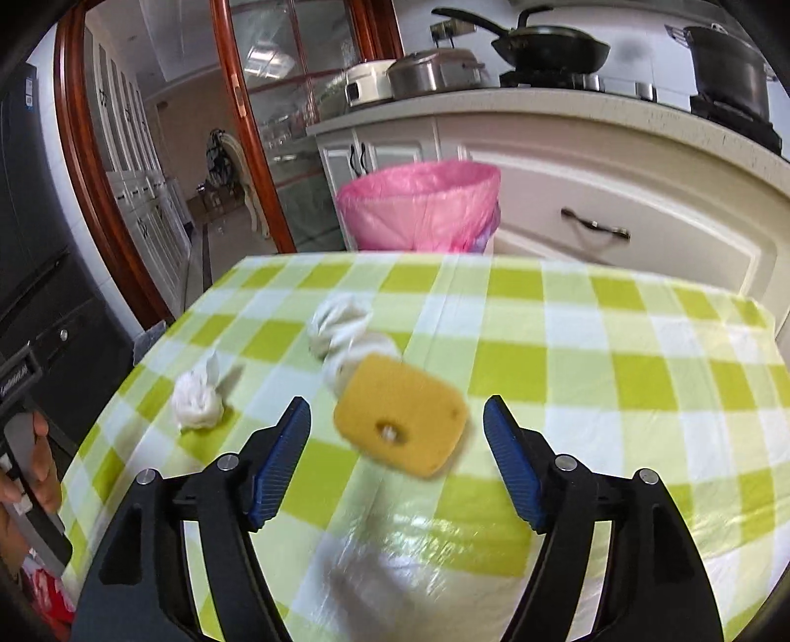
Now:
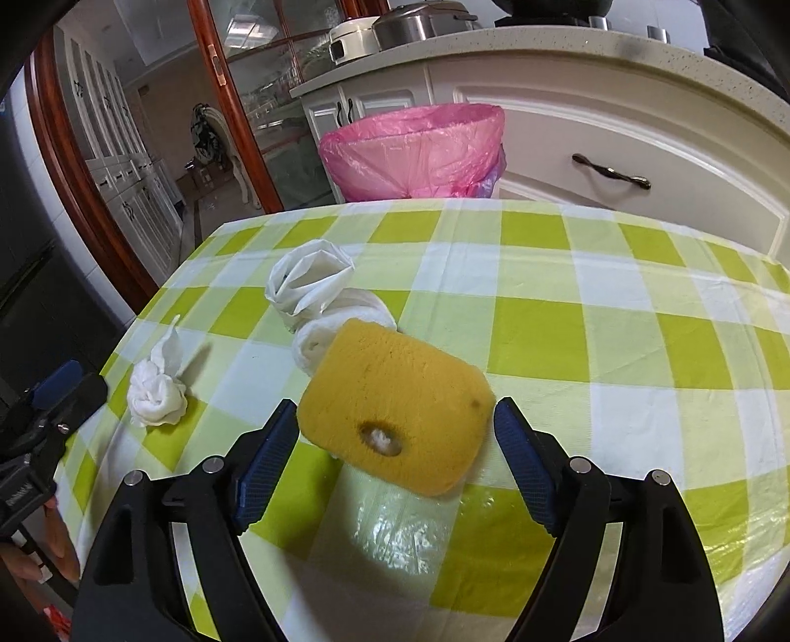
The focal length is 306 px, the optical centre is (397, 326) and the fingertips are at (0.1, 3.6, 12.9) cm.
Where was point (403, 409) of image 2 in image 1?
[406, 413]
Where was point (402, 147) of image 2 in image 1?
[410, 206]
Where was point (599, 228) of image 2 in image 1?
[572, 281]
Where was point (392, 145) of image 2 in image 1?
[401, 203]
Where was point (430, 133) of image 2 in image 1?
[434, 196]
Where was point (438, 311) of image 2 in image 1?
[433, 349]
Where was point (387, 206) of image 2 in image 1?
[395, 258]
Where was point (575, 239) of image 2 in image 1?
[549, 292]
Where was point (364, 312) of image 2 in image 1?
[379, 348]
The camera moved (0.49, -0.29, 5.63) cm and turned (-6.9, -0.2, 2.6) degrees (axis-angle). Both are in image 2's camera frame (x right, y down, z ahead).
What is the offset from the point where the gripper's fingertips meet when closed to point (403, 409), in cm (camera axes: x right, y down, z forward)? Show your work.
Match in image 1: (406, 413)
Lens distortion: small
With the camera's turn undone = (406, 413) rotated by (6.9, 0.2, -2.6) degrees = (410, 374)
Parallax in y = 374 − 409 = -35 px
Pixels from centre = 374 − 326 = 48 px
Depth = (focal length × move down − pixels from centre × move ahead) ÷ parallax = (306 × (-0.29) − 48 × 5.63) ÷ (-35) = (-88.74 − 270.24) ÷ (-35) = -358.98 ÷ (-35) = 10.3 cm
Right of the camera = (x − centre x) × depth ÷ focal length = (403 − 397) × 10.3 ÷ 306 = 0.2 cm
Down from the camera = (y − centre y) × depth ÷ focal length = (409 − 326) × 10.3 ÷ 306 = 2.8 cm
Offset = (right, down, depth) − fingertips = (0.2, 2.8, 10.3) − (0.1, 3.6, 12.9) = (0.1, -0.8, -2.6) cm
Between the fingers? maybe
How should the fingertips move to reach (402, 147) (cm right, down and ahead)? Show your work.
Match in image 1: (410, 206)
Lens distortion: too large to triangulate
Depth by eye ≈ 27.1 cm
Right of the camera ≈ 0.6 cm
Down from the camera ≈ -18.0 cm
Offset = (right, down, depth) − fingertips = (0.6, -18.0, 27.1) − (0.1, 3.6, 12.9) = (0.5, -21.6, 14.2) cm
Between the fingers? no
